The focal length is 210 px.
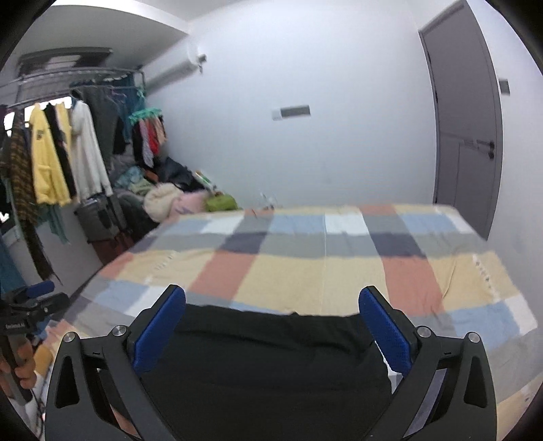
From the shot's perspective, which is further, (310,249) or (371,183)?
(371,183)

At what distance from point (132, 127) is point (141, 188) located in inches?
25.31

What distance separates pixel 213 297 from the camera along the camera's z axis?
0.604m

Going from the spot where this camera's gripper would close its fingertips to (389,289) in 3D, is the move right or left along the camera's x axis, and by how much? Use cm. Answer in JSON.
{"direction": "right", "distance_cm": 33.1}

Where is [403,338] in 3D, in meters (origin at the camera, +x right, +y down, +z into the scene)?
(0.060, 0.050, 0.069)

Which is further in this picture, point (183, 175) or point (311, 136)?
point (183, 175)

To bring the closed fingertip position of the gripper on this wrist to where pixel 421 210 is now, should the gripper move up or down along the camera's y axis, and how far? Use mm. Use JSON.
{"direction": "up", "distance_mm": 114}

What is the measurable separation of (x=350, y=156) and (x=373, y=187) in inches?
14.55

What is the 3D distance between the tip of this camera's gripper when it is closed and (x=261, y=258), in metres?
0.634

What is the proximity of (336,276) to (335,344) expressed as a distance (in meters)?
0.324

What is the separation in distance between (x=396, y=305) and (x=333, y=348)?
10.34 inches

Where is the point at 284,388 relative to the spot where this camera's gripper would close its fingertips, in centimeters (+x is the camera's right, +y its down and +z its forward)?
(1.9, 18.4, 8.9)

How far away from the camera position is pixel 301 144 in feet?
5.777

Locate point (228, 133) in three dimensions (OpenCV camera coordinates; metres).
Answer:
(-0.395, -0.896, 1.852)

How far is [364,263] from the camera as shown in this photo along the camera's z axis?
61.0cm

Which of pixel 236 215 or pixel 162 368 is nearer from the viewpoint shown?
pixel 162 368

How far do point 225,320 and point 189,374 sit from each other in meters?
0.117

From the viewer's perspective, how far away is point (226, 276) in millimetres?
686

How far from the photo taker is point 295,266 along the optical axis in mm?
688

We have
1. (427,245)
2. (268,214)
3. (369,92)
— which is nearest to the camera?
(427,245)

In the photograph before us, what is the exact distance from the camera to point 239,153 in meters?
1.924

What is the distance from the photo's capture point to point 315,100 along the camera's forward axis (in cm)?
154.2

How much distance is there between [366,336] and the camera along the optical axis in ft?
1.011

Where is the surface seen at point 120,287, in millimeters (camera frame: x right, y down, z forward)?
(-611, 252, 669)

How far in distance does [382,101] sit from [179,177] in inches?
81.66

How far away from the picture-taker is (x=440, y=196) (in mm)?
1467

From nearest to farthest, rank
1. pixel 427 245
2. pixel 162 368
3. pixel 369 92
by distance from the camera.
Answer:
pixel 162 368, pixel 427 245, pixel 369 92
